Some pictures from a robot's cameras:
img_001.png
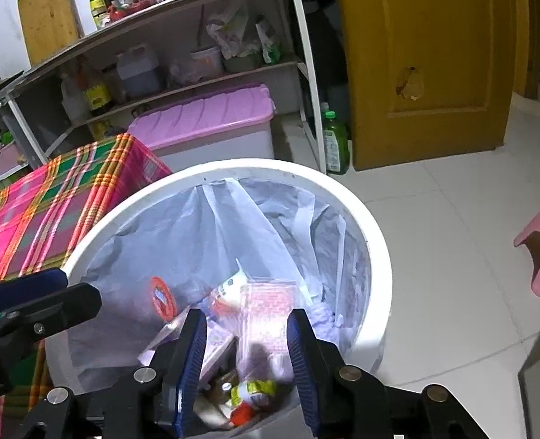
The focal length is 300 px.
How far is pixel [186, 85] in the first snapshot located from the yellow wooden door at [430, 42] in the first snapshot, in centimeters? 90.2 cm
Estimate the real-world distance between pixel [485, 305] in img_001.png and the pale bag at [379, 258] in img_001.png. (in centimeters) 72.4 cm
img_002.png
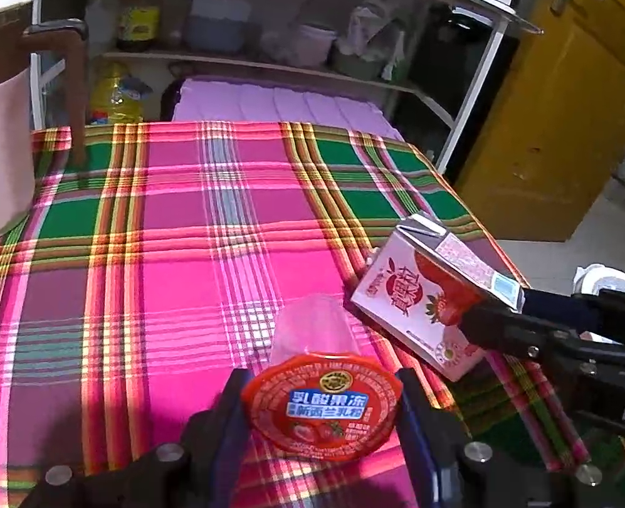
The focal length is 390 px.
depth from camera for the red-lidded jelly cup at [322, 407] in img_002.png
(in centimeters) 10.0 cm
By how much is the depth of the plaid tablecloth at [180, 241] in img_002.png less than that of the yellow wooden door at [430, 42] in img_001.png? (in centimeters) 55.0 cm
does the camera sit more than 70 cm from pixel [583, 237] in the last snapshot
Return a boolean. true
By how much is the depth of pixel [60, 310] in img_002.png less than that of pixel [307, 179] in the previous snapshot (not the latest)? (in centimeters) 7.6 cm
